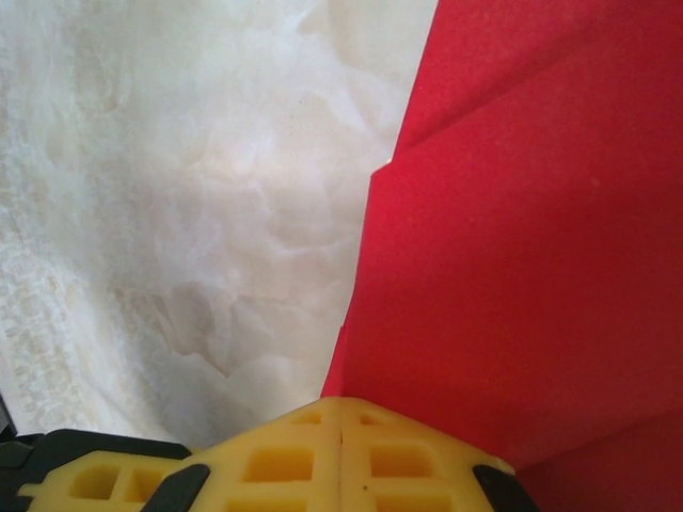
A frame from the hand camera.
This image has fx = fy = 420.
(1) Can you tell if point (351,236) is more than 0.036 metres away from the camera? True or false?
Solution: True.
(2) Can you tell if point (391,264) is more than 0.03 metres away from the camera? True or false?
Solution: True.
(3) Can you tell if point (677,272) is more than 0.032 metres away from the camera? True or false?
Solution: True.
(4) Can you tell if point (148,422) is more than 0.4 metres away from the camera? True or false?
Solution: False.
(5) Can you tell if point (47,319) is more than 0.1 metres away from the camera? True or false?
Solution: True.
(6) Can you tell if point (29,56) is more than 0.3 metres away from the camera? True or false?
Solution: False.
